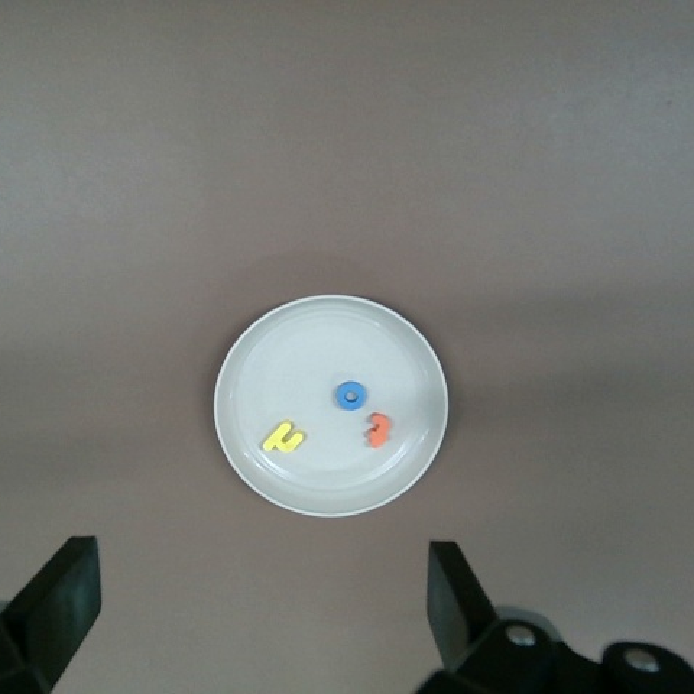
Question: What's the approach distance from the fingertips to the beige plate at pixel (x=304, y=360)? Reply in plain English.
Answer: In the gripper's forward direction, the gap from the tips to the beige plate at pixel (x=304, y=360) measures 0.33 meters.

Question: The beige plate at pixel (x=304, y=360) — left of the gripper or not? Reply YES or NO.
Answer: NO

